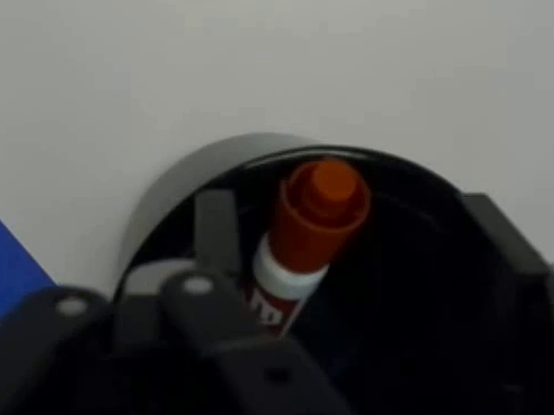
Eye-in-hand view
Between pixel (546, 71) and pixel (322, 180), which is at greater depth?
Pixel (546, 71), I'd say.
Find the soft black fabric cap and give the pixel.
I can't tell, because I don't see any soft black fabric cap.
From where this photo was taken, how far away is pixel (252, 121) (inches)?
Estimated at 10.8 inches.
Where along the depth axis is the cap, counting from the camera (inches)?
Around 6.8 inches.
